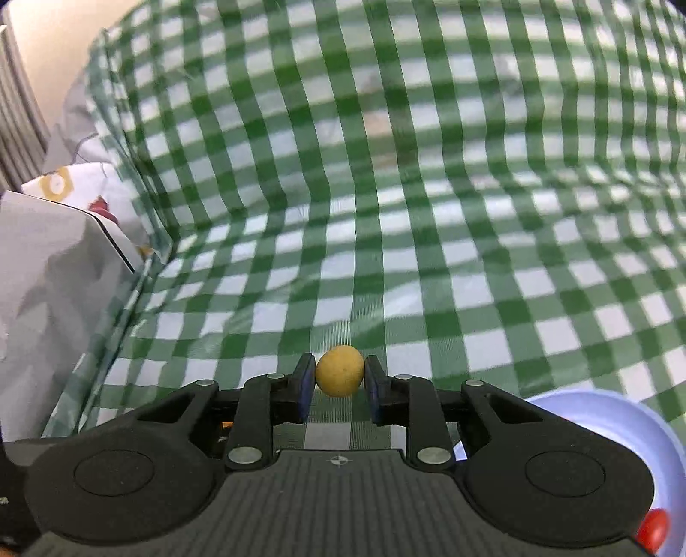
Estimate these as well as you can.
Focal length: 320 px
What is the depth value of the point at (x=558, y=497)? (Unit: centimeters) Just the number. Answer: 3.7
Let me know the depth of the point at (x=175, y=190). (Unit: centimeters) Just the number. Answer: 40.7
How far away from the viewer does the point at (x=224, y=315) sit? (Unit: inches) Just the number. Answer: 11.9
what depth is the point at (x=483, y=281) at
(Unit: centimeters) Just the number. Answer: 25.7
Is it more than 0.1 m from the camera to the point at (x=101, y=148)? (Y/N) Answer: Y
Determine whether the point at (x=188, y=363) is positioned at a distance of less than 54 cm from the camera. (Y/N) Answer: Y
